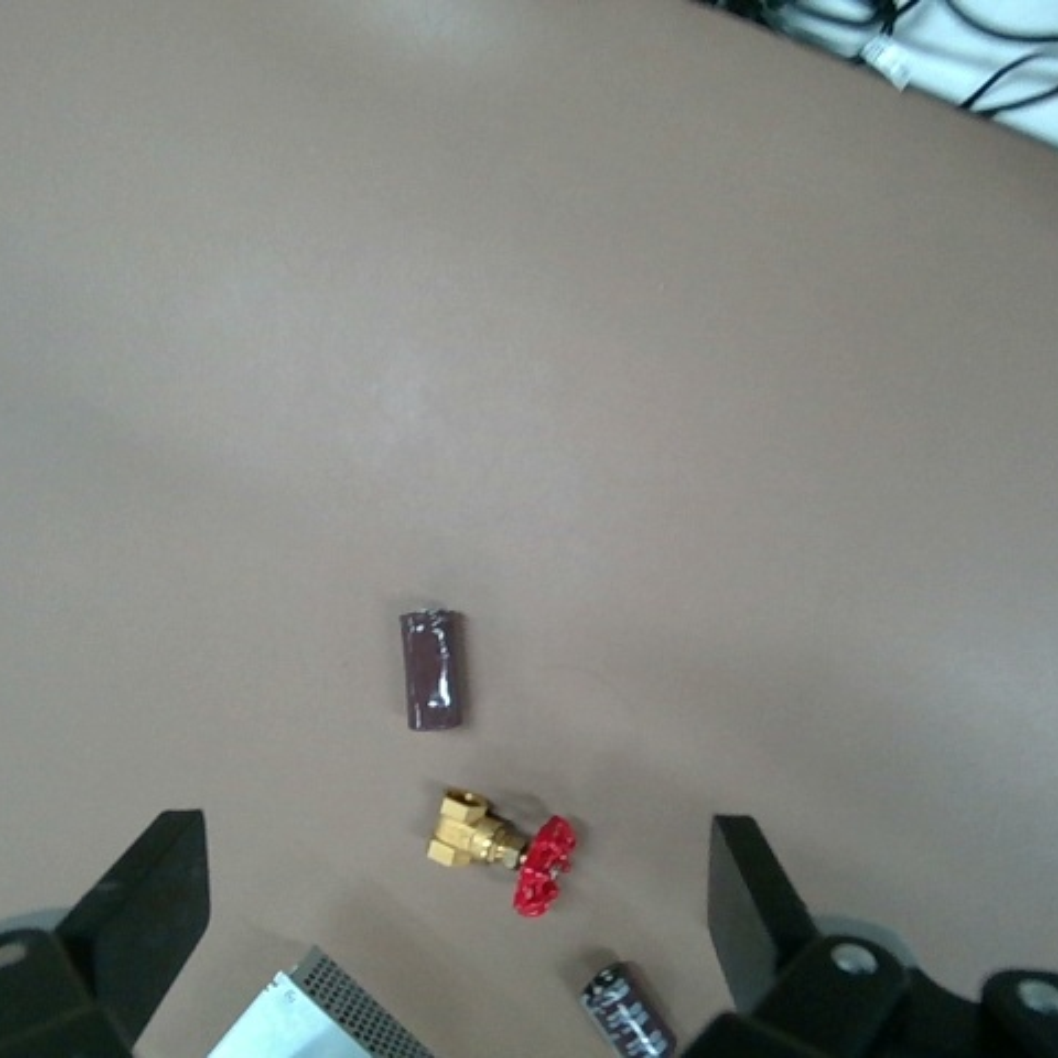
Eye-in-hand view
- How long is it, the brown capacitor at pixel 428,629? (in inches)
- about 2.4 inches
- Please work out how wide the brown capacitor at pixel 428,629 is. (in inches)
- about 1.1 inches
